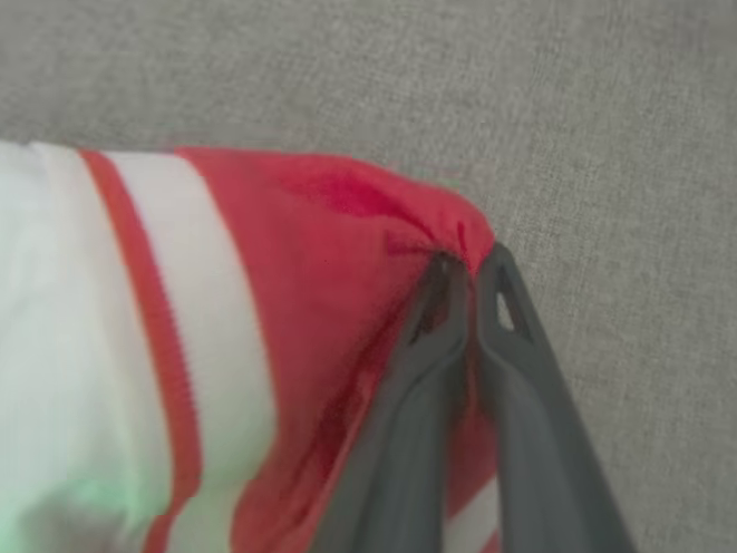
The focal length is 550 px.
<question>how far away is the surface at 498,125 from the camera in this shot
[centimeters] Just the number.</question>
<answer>15.0</answer>
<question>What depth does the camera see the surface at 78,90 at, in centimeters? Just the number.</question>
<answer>16.1</answer>
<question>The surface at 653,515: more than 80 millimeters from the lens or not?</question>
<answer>Yes</answer>
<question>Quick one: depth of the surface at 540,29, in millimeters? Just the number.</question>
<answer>158</answer>
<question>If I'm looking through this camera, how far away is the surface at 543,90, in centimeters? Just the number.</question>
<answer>15.2</answer>
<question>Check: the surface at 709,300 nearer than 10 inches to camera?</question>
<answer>Yes</answer>
